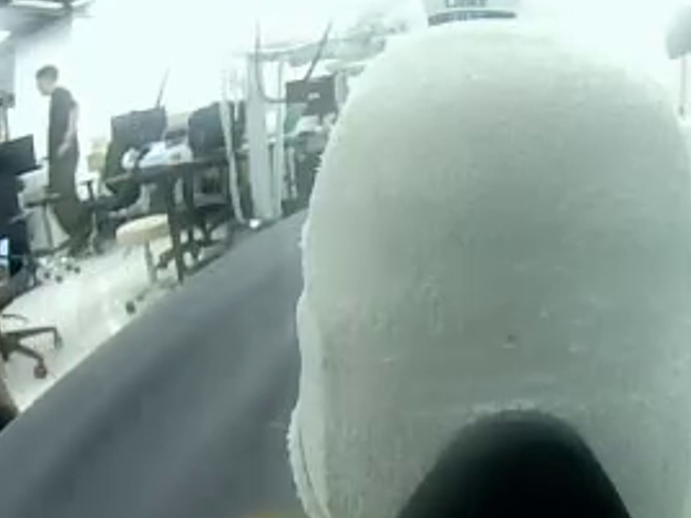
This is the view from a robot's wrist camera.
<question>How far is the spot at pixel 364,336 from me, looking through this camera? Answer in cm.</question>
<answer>7.7</answer>
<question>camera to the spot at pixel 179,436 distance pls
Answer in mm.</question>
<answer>201</answer>
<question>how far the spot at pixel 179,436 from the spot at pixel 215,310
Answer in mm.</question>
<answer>146</answer>
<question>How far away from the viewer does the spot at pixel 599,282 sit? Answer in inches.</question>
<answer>2.6</answer>
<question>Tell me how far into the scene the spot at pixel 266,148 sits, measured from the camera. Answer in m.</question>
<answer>2.339</answer>
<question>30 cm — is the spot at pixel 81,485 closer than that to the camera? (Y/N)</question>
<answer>Y</answer>
